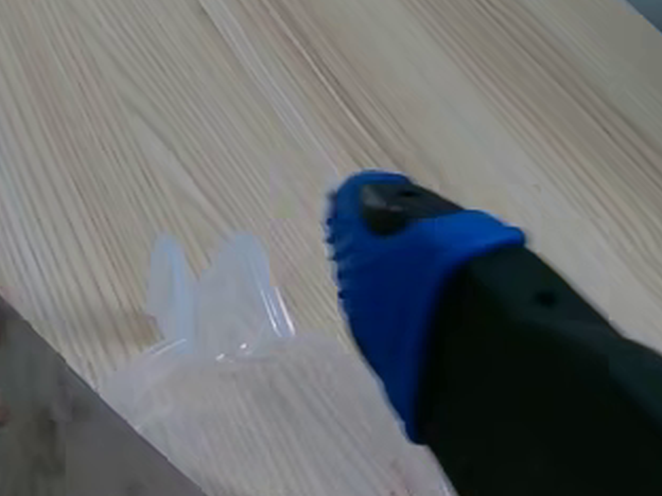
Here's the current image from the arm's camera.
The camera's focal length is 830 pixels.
### Is pixel column 444, row 380 more than 50 millimetres from where the picture was taken?
Yes

### What is the depth value of pixel column 119, row 206? Reply in plain English.
Around 324 millimetres.

### For this image, determine the depth of pixel column 117, row 73. Reply in plain English.
Somewhere near 365 millimetres.

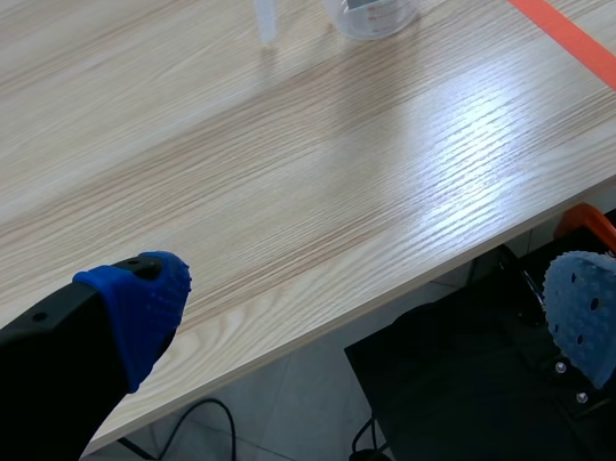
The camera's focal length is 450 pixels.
### Is pixel column 220, row 244 more than 410 millimetres from where the picture was taken?
No

### What is the depth value of pixel column 598, row 355? Reply in plain English.
Around 87 millimetres.

### For this image, determine the depth of pixel column 209, row 276. Reply in plain English.
Somewhere near 298 millimetres.

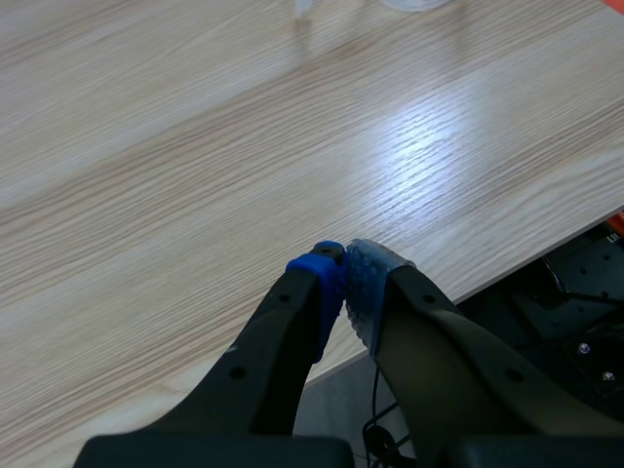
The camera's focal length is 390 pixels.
### Is pixel column 9, row 360 more than 540 millimetres from where the picture was taken?
No

### What is the depth value of pixel column 433, row 69? Reply in plain English.
Around 261 millimetres.

### For this image, determine the depth of pixel column 146, row 233. Reply in plain English.
Somewhere near 240 millimetres.

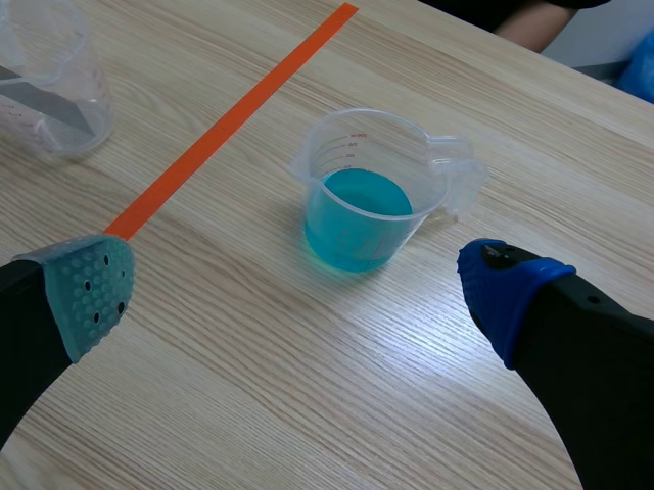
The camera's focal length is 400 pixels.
### Is pixel column 327, row 192 more than 100 millimetres from where the picture was taken?
Yes

### What is the depth value of pixel column 510, row 345? Reply in plain English.
Around 95 millimetres.

### For this image, determine the depth of pixel column 105, row 19. Reply in plain English.
Somewhere near 410 millimetres.

